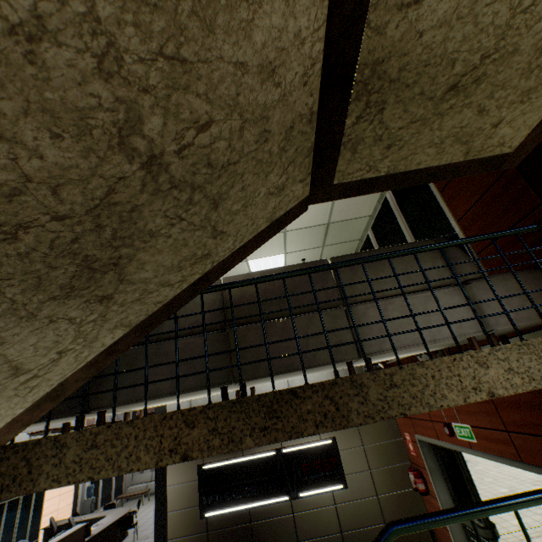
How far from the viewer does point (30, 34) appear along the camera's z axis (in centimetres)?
72

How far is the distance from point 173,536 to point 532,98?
947 cm

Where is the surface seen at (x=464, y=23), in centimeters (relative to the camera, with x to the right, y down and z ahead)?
(105, -134, 147)

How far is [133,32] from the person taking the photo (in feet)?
2.81

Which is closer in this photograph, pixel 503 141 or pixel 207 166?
pixel 207 166

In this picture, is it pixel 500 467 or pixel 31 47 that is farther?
pixel 500 467

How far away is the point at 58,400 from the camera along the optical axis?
6.43 feet

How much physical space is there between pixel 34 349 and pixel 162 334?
102cm

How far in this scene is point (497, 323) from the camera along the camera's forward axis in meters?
2.28

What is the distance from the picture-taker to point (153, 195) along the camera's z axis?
4.32ft

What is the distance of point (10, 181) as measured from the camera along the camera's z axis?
0.90 metres

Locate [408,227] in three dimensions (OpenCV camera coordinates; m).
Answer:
(2.57, -0.81, 5.05)

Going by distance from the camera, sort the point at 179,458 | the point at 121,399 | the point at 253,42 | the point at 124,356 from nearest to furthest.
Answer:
the point at 253,42
the point at 179,458
the point at 121,399
the point at 124,356

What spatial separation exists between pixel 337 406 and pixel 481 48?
2.36 metres

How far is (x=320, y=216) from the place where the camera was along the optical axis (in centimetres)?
580

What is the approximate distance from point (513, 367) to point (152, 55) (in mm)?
2618

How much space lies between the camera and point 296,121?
5.40ft

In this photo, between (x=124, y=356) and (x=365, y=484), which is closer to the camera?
(x=124, y=356)

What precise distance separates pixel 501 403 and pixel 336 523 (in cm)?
512

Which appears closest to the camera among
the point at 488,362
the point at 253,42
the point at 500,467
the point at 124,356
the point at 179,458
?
the point at 253,42

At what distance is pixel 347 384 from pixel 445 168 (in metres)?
2.14

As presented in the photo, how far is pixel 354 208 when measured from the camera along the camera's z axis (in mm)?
5777

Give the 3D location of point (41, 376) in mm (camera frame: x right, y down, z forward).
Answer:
(-1403, 643, 1653)
